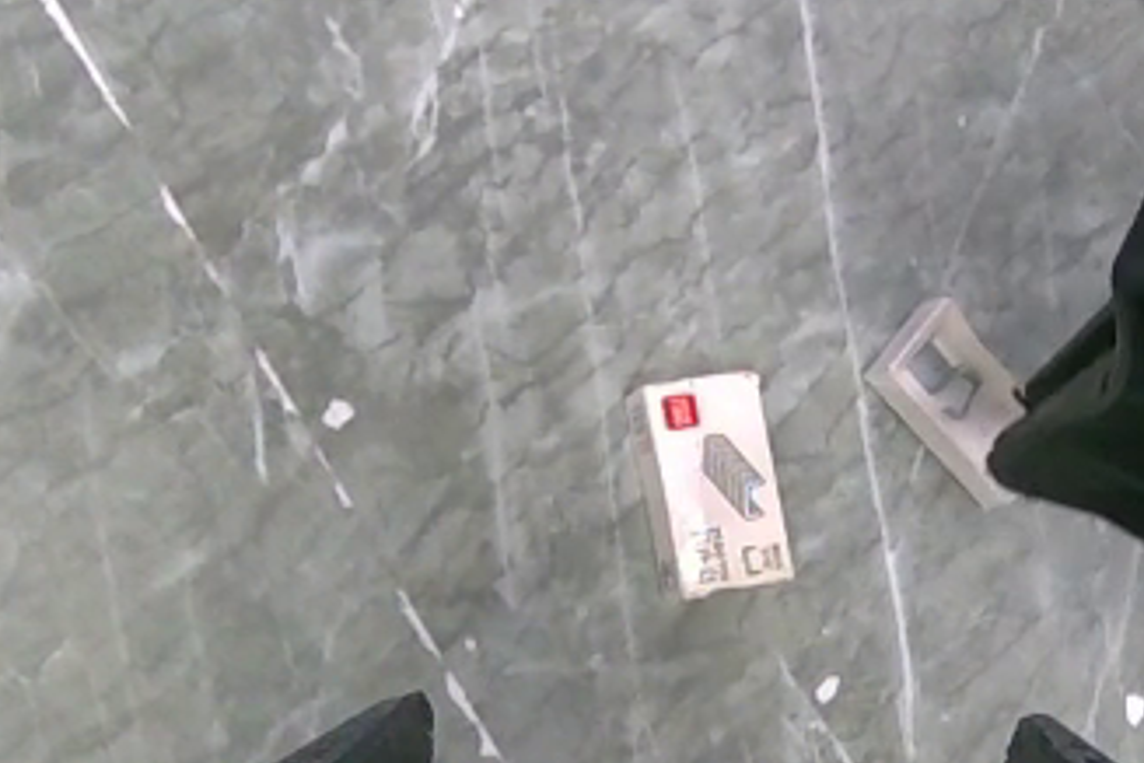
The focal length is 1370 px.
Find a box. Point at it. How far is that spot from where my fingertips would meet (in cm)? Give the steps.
Where the fingertips would meet: pixel (713, 735), depth ≈ 14.9 cm
Box: pixel (697, 432), depth ≈ 33.5 cm
Forward = object depth - fingertip depth = 33.5 - 14.9 = 18.6 cm
Right of the fingertips ≈ -1.1 cm
Down from the fingertips ≈ -5.2 cm
Straight-line distance = sqrt(forward^2 + right^2 + down^2) = sqrt(18.6^2 + (-1.1)^2 + (-5.2)^2) = 19.3 cm
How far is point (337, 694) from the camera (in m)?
0.31
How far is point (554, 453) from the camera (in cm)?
33.6
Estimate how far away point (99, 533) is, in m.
0.29
